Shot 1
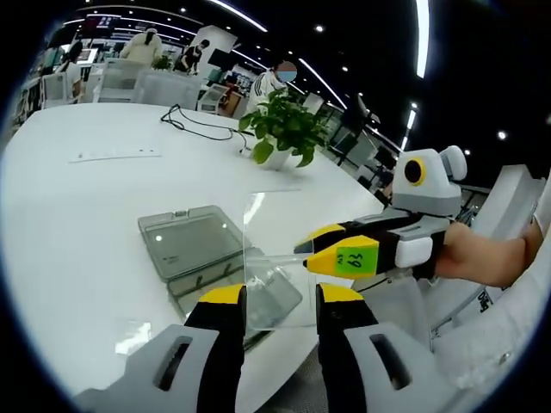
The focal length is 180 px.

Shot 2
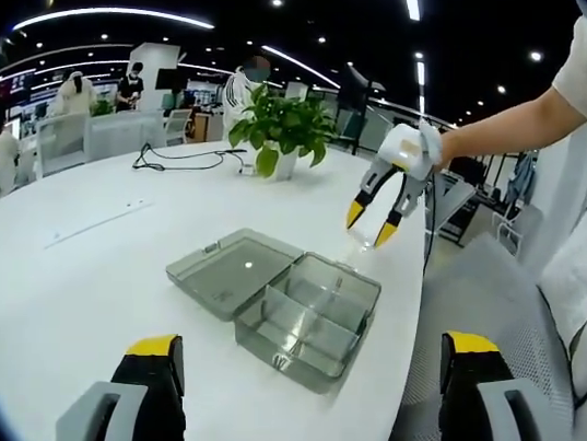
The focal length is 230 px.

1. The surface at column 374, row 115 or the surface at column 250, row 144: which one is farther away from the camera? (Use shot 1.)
the surface at column 374, row 115
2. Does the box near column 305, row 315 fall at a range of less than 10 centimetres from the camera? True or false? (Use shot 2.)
false
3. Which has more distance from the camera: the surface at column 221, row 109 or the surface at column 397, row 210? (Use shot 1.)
the surface at column 221, row 109
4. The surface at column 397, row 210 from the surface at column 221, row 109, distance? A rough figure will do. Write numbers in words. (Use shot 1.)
four hundred sixty-eight centimetres
